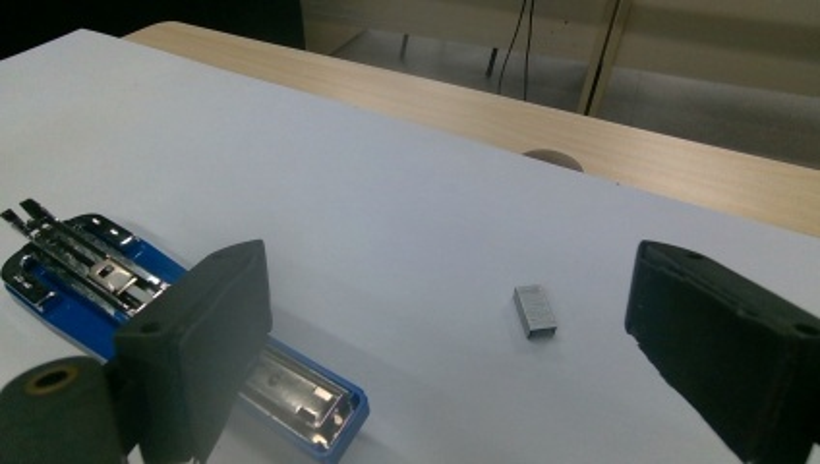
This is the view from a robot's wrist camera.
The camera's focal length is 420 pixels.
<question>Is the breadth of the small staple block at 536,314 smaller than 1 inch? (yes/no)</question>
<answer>Yes.</answer>
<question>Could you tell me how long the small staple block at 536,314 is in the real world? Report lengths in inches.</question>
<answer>0.9 inches.</answer>
